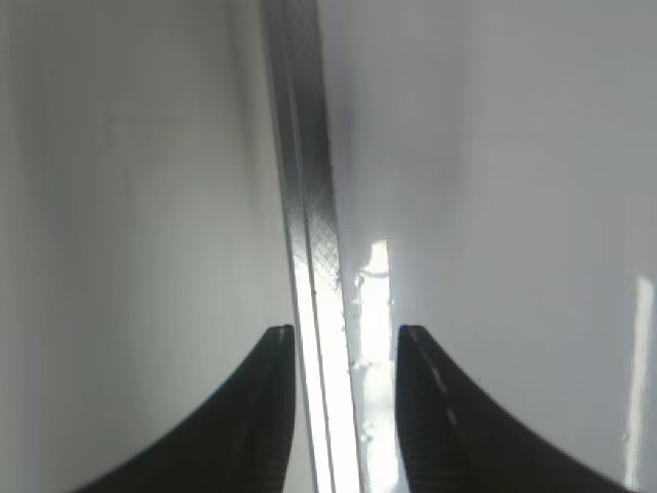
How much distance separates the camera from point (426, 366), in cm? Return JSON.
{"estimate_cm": 9.5}
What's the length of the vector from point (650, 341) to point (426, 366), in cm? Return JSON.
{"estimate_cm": 15.2}
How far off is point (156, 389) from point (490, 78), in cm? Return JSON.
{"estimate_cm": 16.5}
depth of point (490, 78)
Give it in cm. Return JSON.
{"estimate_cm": 17.4}
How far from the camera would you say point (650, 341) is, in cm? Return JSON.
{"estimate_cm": 20.0}
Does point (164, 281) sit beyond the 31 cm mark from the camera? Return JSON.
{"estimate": false}
